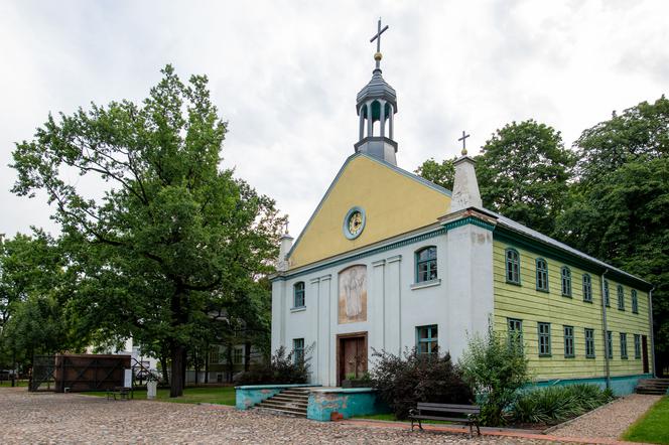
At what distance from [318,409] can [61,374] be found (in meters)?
20.1

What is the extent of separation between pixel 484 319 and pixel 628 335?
1380cm

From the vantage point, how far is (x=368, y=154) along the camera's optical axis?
21578 millimetres

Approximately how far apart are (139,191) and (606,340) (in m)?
21.5

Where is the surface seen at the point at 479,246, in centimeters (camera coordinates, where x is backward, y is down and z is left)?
(-1614, 71, -435)

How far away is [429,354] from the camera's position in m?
16.1

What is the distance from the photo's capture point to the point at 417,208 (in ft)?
60.2

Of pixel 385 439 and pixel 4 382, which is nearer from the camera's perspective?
pixel 385 439

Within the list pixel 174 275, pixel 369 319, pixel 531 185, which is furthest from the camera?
pixel 531 185

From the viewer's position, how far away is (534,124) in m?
35.8

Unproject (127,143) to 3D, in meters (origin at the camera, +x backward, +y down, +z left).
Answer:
(-23.22, -3.42, 8.96)

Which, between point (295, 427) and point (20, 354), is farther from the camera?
point (20, 354)

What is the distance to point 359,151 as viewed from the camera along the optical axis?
22.3m

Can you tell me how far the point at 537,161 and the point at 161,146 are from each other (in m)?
24.5

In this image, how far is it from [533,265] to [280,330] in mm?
11540

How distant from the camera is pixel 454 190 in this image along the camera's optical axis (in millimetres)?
16875

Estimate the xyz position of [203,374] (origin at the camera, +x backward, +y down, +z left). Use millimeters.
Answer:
(-43406, 12269, 10638)

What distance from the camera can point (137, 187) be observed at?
2450 cm

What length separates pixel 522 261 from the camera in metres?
18.2

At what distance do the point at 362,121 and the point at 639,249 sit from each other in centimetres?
1704

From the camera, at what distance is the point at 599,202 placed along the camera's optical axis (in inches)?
1179

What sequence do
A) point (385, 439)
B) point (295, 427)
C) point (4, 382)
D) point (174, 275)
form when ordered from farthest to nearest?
point (4, 382)
point (174, 275)
point (295, 427)
point (385, 439)

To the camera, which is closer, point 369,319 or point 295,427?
point 295,427
